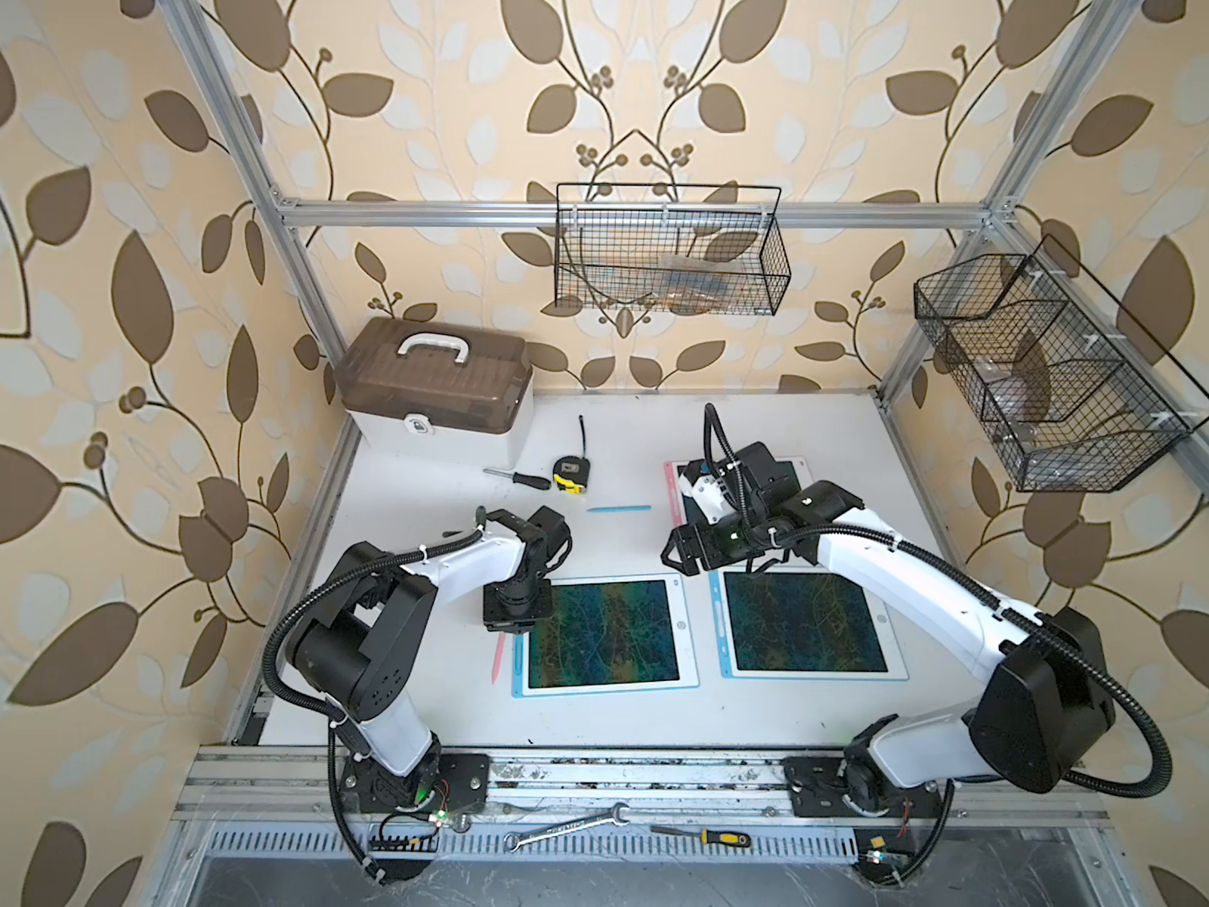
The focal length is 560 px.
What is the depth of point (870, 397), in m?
1.23
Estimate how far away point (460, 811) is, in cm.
72.8
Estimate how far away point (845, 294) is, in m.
1.07
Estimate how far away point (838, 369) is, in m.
1.21
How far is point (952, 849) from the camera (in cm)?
71.1
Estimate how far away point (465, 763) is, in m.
0.78
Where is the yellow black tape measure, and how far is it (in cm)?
(571, 475), 105.4 cm
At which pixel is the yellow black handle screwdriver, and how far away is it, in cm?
(708, 837), 71.2 cm
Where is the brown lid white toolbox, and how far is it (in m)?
(461, 394), 0.945 m
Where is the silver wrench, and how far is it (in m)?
(570, 829), 0.722 m
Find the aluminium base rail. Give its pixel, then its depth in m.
(538, 806), 0.745 m
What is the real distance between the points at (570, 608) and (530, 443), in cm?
36.6
